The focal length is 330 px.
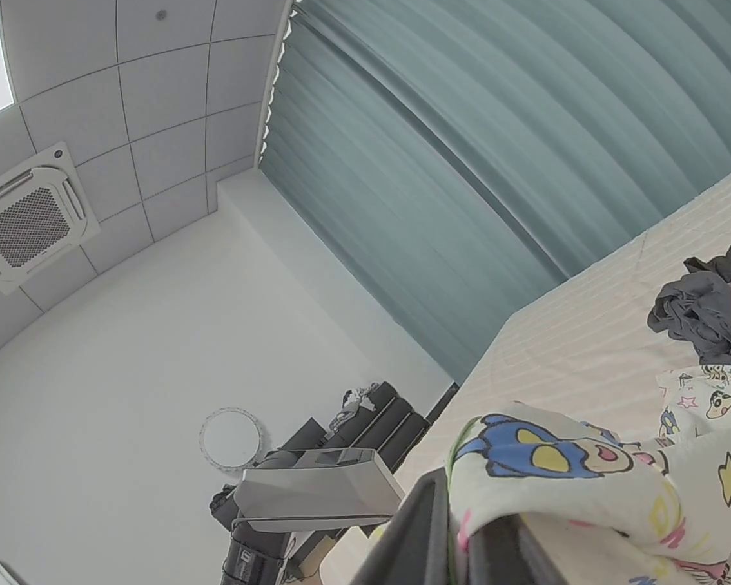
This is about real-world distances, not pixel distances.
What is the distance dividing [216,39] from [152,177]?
3.802 feet

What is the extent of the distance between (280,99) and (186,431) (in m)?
2.73

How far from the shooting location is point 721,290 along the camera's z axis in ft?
1.00

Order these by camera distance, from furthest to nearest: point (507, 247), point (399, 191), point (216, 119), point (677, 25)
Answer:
point (216, 119) > point (399, 191) > point (507, 247) > point (677, 25)

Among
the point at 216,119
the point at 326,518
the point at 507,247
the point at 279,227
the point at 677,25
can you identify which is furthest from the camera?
the point at 279,227

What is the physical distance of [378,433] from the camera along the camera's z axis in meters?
2.53

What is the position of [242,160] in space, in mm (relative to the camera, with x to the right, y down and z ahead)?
(-1226, -1248, 3119)

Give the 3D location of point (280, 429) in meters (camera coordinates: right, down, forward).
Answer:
(-0.731, 1.111, 2.673)

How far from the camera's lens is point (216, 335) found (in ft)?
9.40

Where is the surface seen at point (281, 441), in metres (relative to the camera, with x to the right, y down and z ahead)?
(-0.720, 1.188, 2.614)

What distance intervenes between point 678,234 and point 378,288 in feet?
7.87

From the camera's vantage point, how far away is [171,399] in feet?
8.31

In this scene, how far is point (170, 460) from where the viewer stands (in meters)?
2.33

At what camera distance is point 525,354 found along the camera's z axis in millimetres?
1051

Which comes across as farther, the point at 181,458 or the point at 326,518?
the point at 181,458

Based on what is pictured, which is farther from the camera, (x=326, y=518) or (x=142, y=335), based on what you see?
(x=142, y=335)

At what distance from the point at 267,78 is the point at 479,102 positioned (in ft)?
6.12

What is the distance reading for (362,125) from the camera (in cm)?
210.5

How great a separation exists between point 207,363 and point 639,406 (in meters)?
2.96

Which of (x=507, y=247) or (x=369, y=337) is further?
(x=369, y=337)

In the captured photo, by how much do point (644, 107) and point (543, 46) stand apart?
0.52 m

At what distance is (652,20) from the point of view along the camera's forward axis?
0.74 meters

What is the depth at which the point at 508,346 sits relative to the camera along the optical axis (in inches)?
50.19
